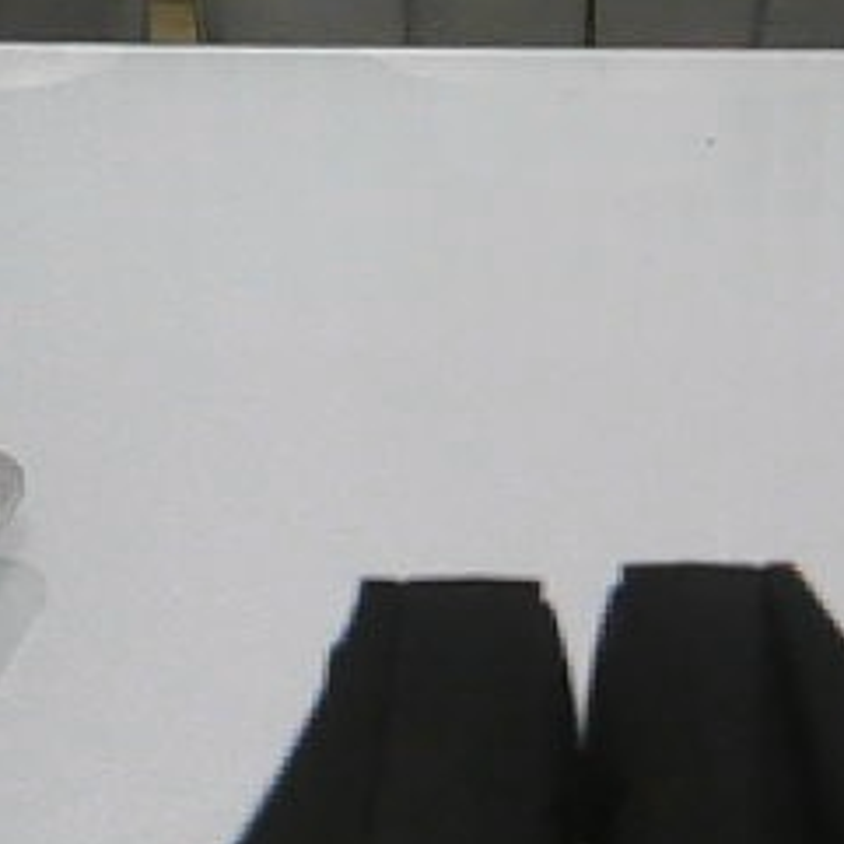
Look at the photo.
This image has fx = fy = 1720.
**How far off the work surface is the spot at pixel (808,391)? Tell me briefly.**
Its height is 0.0 inches.

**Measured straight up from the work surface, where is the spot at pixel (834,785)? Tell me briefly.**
Its height is 8.0 inches.

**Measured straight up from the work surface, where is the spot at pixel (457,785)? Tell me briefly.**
It's 7.9 inches up.

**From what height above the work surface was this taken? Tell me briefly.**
It's 10.4 inches up.

